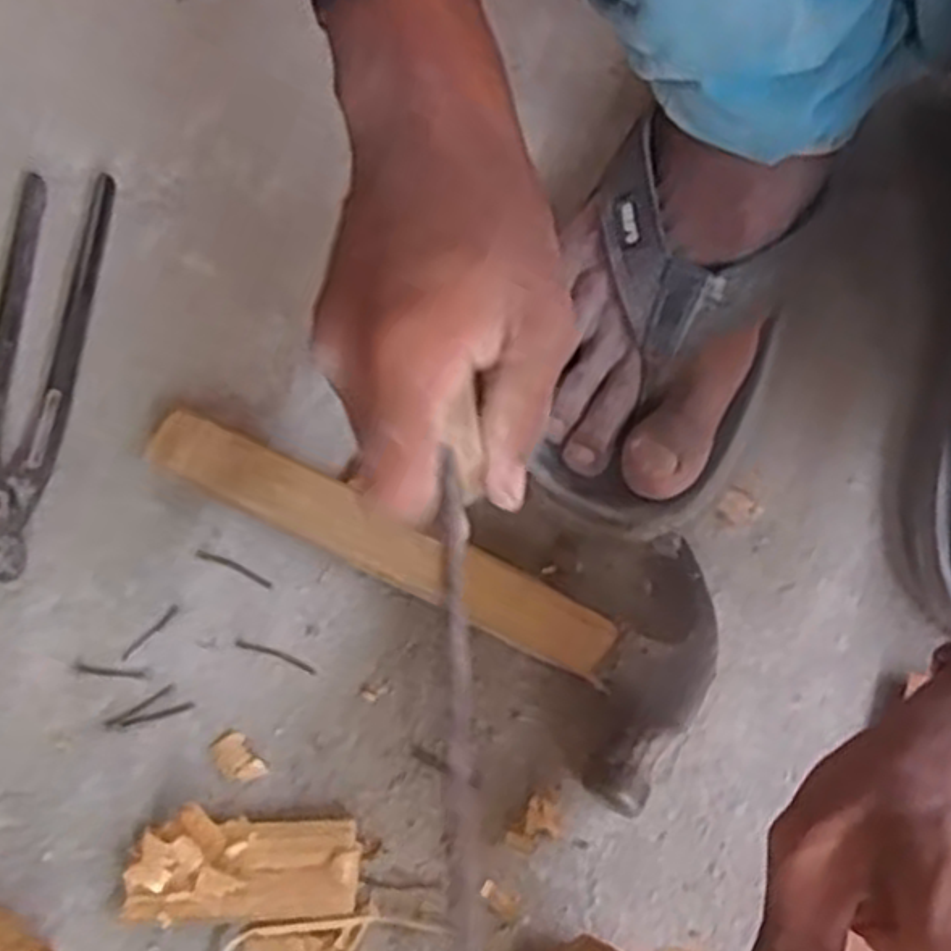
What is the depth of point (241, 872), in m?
0.40
